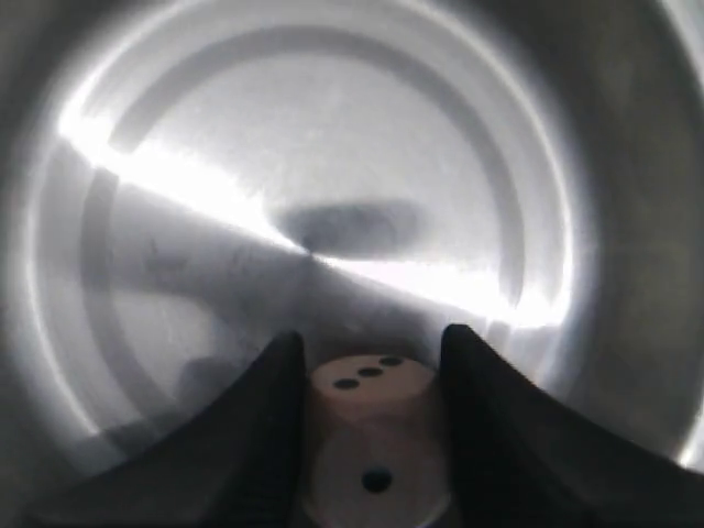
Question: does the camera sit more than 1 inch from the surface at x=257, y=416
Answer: yes

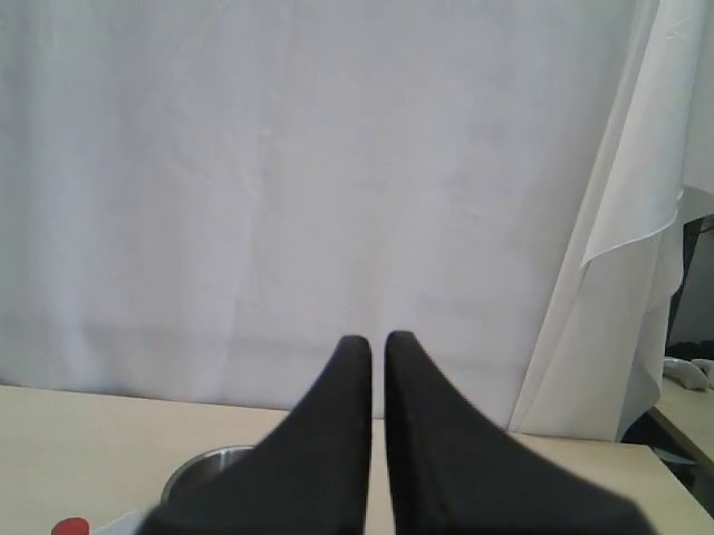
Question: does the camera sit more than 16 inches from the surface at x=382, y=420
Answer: yes

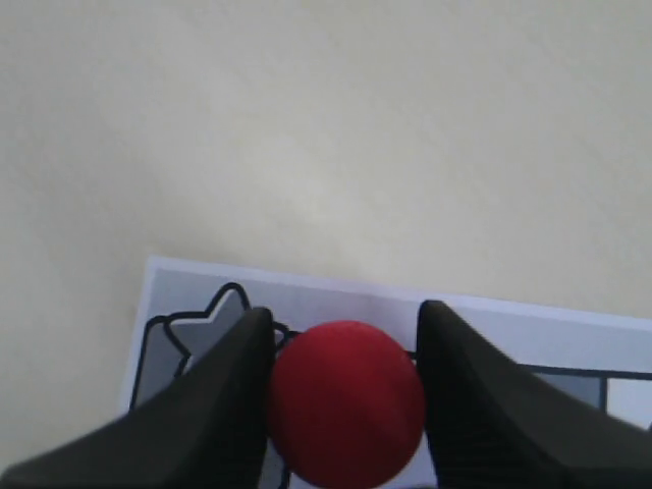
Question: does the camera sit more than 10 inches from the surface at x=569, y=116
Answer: no

